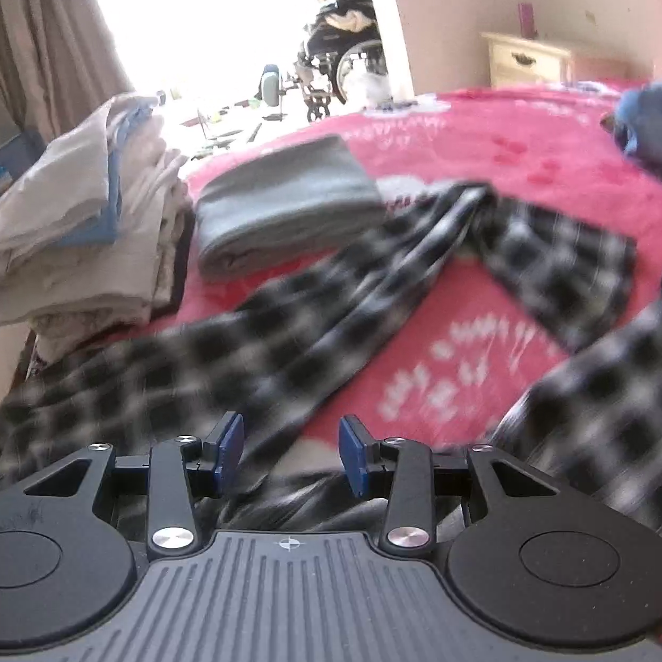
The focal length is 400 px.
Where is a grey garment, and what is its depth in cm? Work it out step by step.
Location: (302, 199)
Edge pixels: (198, 232), (370, 178)
Size in pixels = sqrt((370 - 198)^2 + (232 - 178)^2) = 180 px
Physical size: about 23.5 cm
Distance from the camera = focal length * physical size / size in pixels = 400 * 23.5 / 180 = 52.2 cm
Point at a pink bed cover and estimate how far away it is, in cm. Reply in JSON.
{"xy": [467, 352], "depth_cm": 32.1}
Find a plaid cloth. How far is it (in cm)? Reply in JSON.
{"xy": [269, 360], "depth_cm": 35.4}
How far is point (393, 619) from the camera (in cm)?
4.4
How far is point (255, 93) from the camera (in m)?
2.24
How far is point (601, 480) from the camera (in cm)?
20.2
